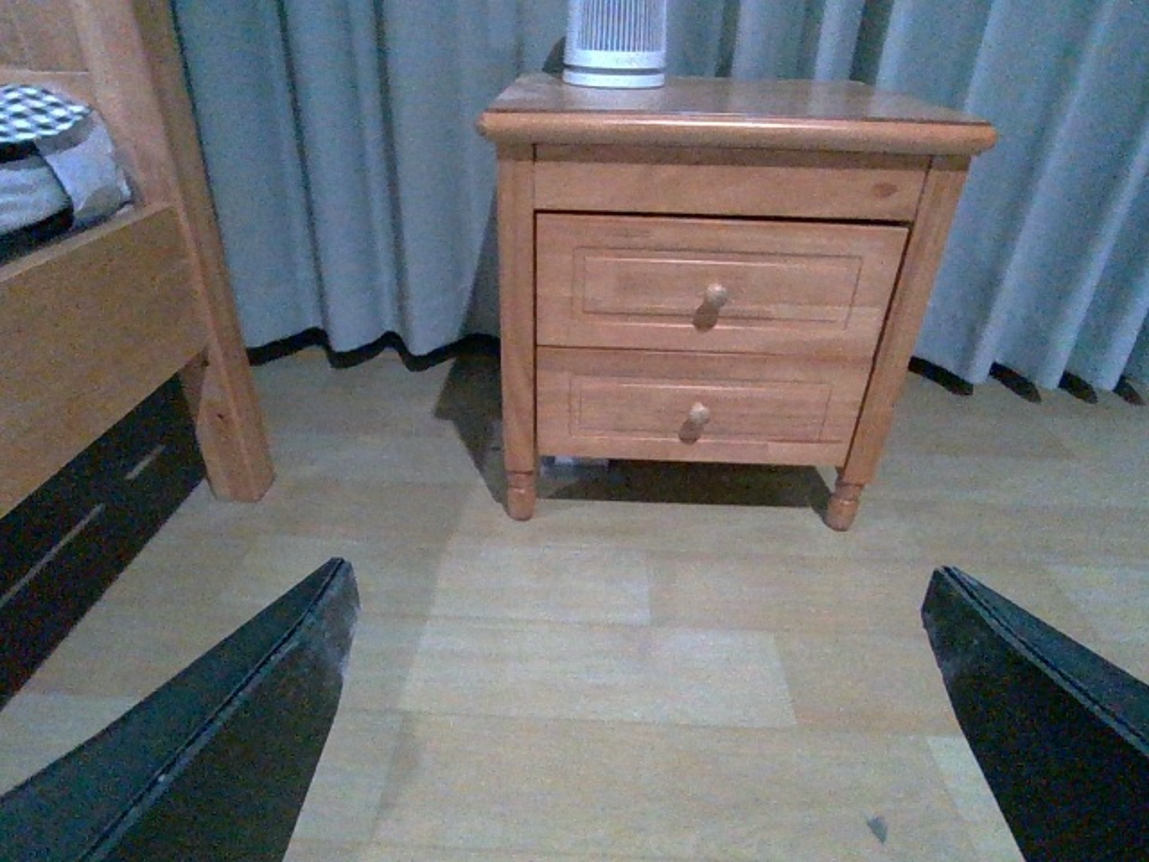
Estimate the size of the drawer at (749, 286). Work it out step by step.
Actual span: about 35.7 cm
Edge pixels: (537, 278), (890, 292)
Apparent span = sqrt((890 - 537)^2 + (292 - 278)^2) = 353 px
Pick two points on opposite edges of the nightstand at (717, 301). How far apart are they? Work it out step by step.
Actual span: about 43.0 cm
Edge pixels: (501, 294), (924, 308)
Apparent span = sqrt((924 - 501)^2 + (308 - 294)^2) = 423 px
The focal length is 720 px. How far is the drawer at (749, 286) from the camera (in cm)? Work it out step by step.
Depth = focal length * actual span / apparent span = 720 * 35.7 / 353 = 72.8 cm
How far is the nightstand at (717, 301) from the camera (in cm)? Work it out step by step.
Depth = focal length * actual span / apparent span = 720 * 43.0 / 423 = 73.2 cm
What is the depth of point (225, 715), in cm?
7.0
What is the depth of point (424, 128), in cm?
103.2
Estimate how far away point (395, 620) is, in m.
0.754
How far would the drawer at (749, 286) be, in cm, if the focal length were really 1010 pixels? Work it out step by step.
Depth = focal length * actual span / apparent span = 1010 * 35.7 / 353 = 102.1 cm
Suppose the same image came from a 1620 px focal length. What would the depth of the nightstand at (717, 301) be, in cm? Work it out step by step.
Depth = focal length * actual span / apparent span = 1620 * 43.0 / 423 = 164.7 cm
